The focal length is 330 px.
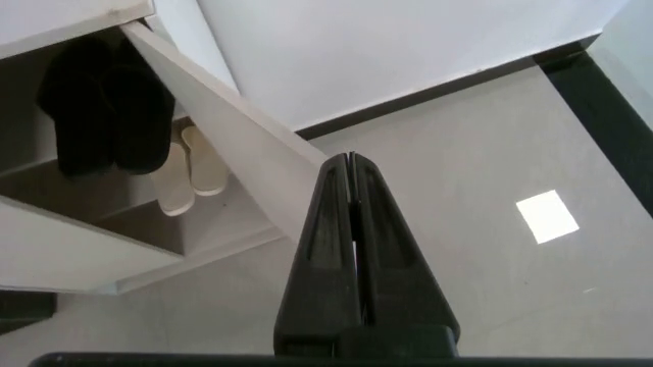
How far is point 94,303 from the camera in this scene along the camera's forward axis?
98.2 centimetres

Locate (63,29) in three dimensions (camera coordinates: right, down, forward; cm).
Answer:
(-21.2, -12.4, 26.6)

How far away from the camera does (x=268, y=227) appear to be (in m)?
0.947

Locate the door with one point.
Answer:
(235, 132)

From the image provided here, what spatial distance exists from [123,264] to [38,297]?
42.8 cm

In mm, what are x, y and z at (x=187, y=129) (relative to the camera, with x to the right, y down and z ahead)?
(-299, -114, 716)

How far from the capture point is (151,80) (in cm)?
49.4

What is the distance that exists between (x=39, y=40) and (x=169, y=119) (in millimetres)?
230

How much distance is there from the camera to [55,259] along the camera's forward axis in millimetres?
642

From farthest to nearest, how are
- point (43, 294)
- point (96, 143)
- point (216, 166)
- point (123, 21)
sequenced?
point (43, 294) → point (216, 166) → point (96, 143) → point (123, 21)

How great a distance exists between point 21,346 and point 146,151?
0.939 meters

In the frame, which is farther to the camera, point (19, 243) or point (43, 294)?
point (43, 294)

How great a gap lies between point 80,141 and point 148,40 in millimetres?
295

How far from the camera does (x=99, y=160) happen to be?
0.465 m

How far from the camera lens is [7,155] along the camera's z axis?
500 mm

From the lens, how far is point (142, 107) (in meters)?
0.490

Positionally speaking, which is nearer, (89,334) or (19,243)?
(19,243)

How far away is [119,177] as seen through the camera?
0.717m
